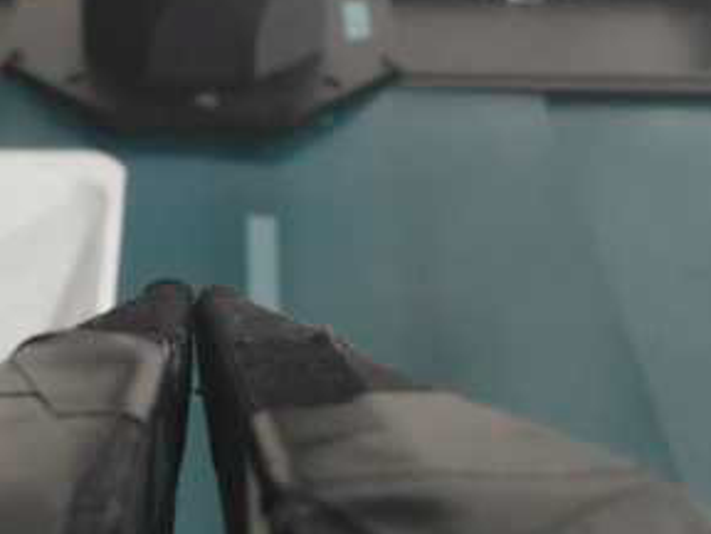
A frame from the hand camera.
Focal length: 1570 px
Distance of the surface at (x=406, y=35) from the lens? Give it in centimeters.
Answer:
Estimated at 86.0 cm.
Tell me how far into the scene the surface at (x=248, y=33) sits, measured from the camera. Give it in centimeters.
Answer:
I'd estimate 74.9 cm.
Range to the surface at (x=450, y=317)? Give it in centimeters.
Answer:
It's 64.8 cm away.
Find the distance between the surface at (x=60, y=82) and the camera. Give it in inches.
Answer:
29.9 in.
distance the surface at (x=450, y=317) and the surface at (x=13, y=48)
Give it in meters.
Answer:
Around 0.287 m, point to point.
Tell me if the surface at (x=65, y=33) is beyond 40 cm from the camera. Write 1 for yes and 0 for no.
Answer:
1
